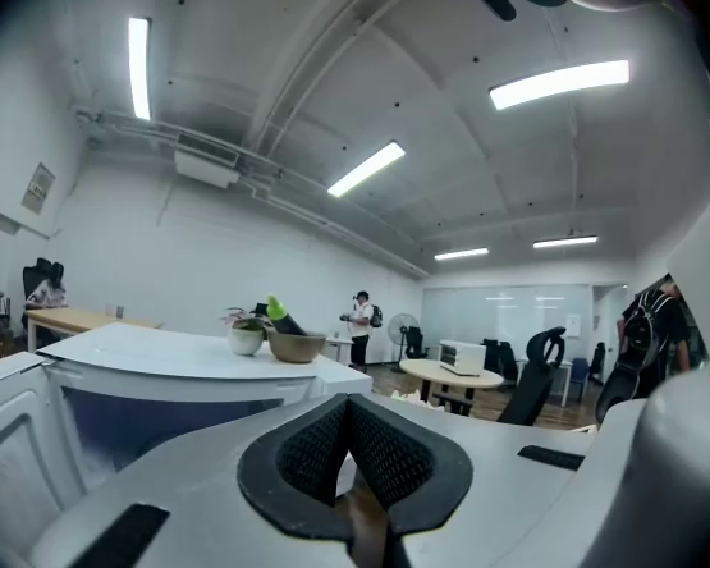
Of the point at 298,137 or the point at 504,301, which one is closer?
the point at 298,137

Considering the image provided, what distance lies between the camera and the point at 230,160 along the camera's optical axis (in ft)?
7.368

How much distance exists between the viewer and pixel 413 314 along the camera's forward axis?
19.748ft

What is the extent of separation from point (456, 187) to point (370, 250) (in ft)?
7.608

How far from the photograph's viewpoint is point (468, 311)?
4.949 m

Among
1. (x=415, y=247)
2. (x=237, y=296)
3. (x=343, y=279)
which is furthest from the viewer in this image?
(x=415, y=247)

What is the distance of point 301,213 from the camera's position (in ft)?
10.890

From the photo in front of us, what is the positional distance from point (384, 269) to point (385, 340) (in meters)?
1.963

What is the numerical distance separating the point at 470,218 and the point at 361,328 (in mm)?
3752

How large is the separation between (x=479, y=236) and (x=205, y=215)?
20.587 ft

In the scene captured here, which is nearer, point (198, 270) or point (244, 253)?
point (198, 270)

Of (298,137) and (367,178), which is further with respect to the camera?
(367,178)

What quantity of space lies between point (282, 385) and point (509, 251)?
6192mm

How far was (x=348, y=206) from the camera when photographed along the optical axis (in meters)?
4.284

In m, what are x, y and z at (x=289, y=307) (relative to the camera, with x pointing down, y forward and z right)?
(0.440, 3.499, -1.230)

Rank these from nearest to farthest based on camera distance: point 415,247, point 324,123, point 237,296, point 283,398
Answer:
point 283,398
point 324,123
point 237,296
point 415,247

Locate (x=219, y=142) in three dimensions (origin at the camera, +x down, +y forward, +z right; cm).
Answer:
(-188.0, 188.5, -170.4)

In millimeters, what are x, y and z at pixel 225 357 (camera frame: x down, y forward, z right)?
(118, 262, -210)

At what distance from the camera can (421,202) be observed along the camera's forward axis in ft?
13.440

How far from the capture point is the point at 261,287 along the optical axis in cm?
319.8

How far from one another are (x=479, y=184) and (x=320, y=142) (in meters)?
2.947

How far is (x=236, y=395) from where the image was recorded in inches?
7.69

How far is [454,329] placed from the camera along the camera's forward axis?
5081mm
